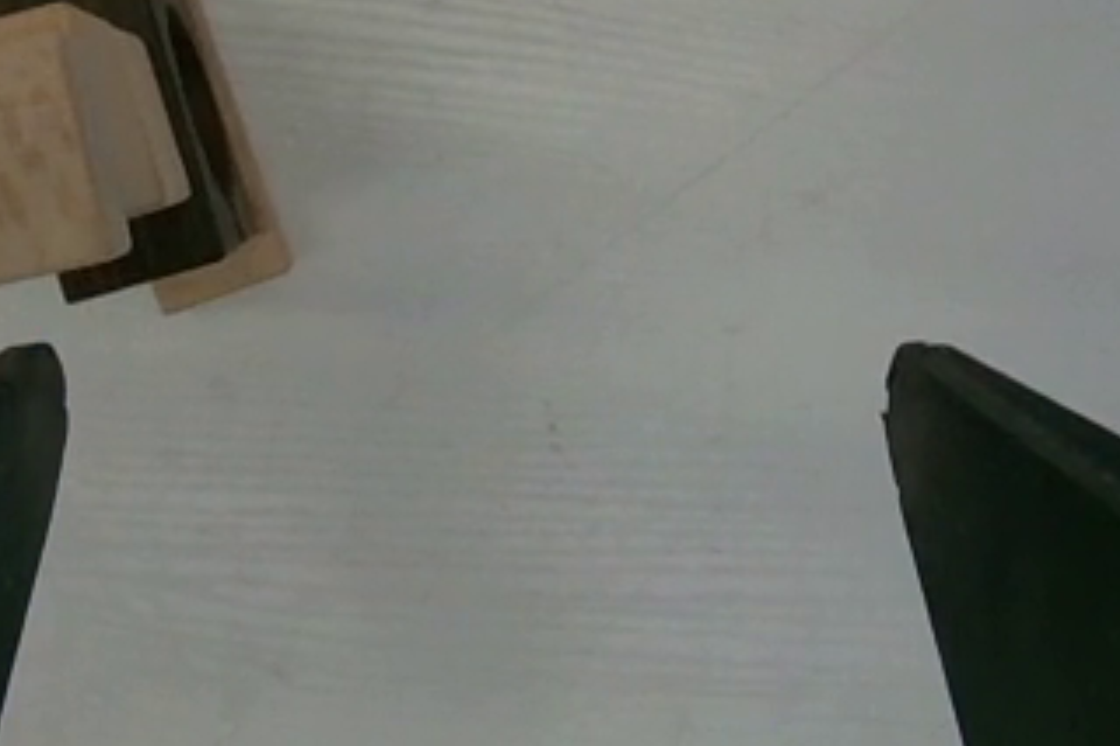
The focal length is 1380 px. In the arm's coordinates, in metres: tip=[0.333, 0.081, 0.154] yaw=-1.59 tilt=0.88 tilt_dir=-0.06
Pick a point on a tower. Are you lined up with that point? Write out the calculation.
Tower: pixel (54, 141)
Spot straight below the gripper: (450, 255)
Offset right in the picture ≈ -0.051 m
Offset up in the picture ≈ 0.022 m
Picture right, in the arm's axes = (cos(yaw), sin(yaw)) = (cos(-1.59), sin(-1.59)) = (-0.019, -1.000)
Picture up, in the arm's axes = (-sin(yaw), cos(yaw)) = (1.000, -0.019)
Move = offset right * picture right + offset up * picture up = -0.051 * (-0.019, -1.000) + 0.022 * (1.000, -0.019) = (0.023, 0.051) m
Goal = tip + move = (0.333, 0.081) + (0.023, 0.051) = (0.356, 0.132) m
Distance to move = sqrt(0.023^2 + 0.051^2) = 0.056 m
Lined up (within 0.02 m)? 0.056 >= 0.02, so no
